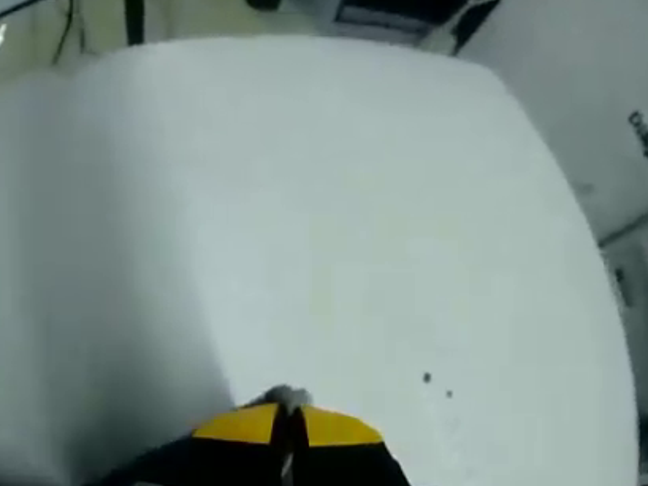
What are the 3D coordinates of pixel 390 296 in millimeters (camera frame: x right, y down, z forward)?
(63, 50, 311)

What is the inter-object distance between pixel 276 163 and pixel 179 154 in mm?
95

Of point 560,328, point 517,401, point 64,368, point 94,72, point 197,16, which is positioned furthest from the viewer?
point 197,16

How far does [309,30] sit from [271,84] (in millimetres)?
1748

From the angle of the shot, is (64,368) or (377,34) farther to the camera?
(377,34)

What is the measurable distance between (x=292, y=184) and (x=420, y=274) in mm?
157

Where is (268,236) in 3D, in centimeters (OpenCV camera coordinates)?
(-4.8, -0.6, 28.9)

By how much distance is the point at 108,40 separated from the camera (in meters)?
1.20

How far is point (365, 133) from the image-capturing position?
390mm

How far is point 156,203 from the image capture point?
0.859ft

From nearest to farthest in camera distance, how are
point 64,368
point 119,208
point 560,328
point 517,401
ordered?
point 64,368, point 119,208, point 517,401, point 560,328

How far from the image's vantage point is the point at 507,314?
36.7cm

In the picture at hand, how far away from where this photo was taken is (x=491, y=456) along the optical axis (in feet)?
0.94

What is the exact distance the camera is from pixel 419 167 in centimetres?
40.2

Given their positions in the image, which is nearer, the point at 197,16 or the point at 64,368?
the point at 64,368

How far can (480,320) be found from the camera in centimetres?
34.5

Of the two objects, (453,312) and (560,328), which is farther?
(560,328)

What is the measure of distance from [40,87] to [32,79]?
2.7 cm

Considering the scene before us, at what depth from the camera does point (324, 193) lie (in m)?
0.33

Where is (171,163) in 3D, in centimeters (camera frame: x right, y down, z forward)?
(-13.8, -7.5, 28.2)

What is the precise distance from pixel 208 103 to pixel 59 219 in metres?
0.20

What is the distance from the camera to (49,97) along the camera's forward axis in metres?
0.26

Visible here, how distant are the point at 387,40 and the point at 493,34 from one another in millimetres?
814
